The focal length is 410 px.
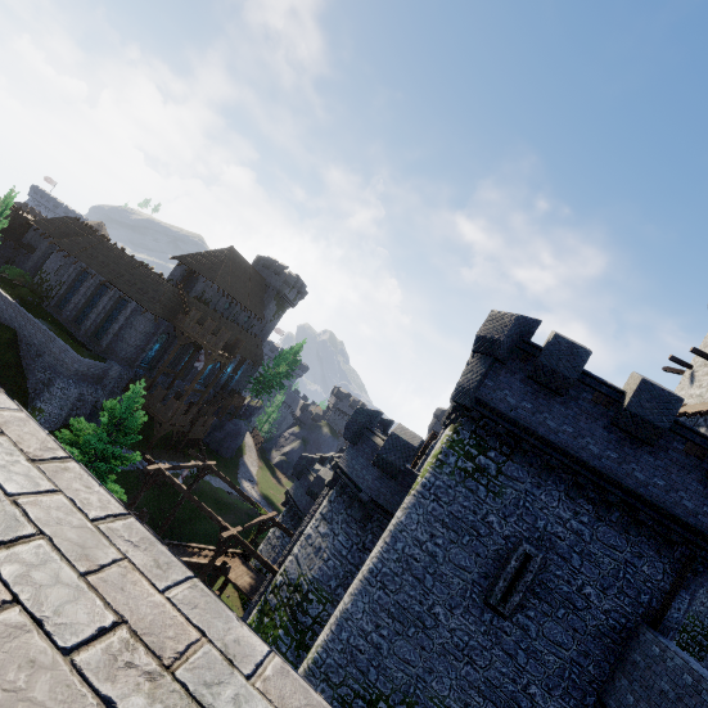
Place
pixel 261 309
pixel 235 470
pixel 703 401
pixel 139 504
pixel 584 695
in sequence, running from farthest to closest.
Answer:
pixel 261 309 > pixel 235 470 > pixel 139 504 > pixel 703 401 > pixel 584 695

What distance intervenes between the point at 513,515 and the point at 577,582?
2676 millimetres

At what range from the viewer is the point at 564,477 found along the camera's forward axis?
14.7 metres

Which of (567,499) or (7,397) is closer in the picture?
(7,397)

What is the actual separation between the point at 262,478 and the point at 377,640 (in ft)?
166

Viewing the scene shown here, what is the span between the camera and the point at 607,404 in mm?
14517

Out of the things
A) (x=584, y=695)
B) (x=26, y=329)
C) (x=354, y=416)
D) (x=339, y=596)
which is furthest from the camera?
(x=26, y=329)

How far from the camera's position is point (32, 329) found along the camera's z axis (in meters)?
35.2

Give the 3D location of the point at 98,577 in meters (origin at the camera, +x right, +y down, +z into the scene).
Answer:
(-0.78, 0.68, 1.25)

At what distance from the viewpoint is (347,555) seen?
766 inches

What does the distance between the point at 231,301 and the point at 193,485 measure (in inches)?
1125

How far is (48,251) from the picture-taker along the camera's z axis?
4656cm

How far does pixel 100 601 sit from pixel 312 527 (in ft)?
72.5

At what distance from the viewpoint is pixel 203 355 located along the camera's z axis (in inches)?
1641

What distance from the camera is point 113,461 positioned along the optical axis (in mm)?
23116

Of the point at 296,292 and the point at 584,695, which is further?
the point at 296,292

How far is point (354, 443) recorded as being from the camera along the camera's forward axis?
71.5 feet

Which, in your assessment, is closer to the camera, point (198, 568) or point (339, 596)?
point (339, 596)

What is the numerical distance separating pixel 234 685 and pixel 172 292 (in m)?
44.6

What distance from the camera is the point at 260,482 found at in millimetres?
59907

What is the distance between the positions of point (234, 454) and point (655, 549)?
2192 inches

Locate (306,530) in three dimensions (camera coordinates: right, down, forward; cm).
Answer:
(-257, 933, 2209)

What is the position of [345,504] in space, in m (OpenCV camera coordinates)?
(-0.49, 7.37, 20.47)
